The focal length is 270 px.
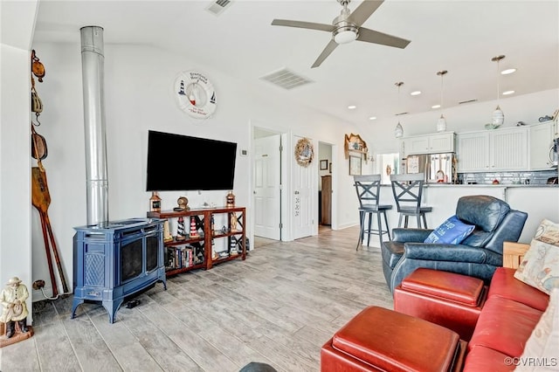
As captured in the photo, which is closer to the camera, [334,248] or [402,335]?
[402,335]

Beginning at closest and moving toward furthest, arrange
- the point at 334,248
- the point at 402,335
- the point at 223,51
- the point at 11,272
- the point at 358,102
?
1. the point at 402,335
2. the point at 11,272
3. the point at 223,51
4. the point at 334,248
5. the point at 358,102

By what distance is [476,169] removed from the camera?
5809 millimetres

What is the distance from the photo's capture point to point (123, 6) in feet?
7.65

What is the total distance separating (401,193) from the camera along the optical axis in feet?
12.9

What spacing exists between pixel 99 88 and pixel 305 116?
12.6 ft

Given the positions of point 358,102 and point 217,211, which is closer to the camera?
point 217,211

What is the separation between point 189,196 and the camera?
3.68 metres

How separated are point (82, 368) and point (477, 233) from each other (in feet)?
9.88

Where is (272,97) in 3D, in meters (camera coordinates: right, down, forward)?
(-0.12, -1.63, 4.88)

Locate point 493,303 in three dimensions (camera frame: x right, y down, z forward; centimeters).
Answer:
(116, 64, 145)

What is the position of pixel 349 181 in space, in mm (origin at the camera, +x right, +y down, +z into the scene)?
(1861, -127, 7031)

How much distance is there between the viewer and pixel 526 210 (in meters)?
3.04

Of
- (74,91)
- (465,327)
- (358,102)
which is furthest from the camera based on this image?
(358,102)

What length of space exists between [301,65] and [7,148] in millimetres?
3272

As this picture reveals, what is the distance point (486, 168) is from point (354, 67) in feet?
13.3

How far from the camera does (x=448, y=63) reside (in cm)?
376

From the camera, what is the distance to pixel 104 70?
9.47 feet

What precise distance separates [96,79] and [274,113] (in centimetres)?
291

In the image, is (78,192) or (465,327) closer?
(465,327)

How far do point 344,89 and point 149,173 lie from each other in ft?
11.4

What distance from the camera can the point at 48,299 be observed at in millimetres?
2535

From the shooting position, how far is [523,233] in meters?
3.00
